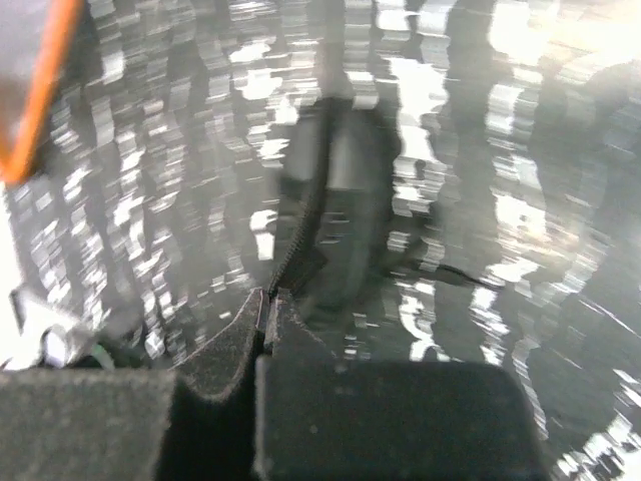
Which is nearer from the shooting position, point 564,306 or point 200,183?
point 564,306

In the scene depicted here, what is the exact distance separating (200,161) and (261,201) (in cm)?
7.8

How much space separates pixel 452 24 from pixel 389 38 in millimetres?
39

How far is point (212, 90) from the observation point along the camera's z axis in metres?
0.367

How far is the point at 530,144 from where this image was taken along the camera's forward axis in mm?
253

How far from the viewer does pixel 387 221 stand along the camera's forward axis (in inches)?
11.89

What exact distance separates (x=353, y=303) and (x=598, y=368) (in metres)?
0.166

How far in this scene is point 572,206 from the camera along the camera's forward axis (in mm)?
251

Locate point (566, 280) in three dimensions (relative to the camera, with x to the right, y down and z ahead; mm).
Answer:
(144, 23, 263)

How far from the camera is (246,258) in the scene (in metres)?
0.403

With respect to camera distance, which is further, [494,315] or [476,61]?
[494,315]

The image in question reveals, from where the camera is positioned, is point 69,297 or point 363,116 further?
point 69,297

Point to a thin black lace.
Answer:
[305, 233]

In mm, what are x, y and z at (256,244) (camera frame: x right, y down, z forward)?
(-58, 3, 390)

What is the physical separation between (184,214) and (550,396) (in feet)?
1.134

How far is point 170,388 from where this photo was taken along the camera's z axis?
3.7cm

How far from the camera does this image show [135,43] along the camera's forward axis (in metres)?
0.402

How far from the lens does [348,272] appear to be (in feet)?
1.001
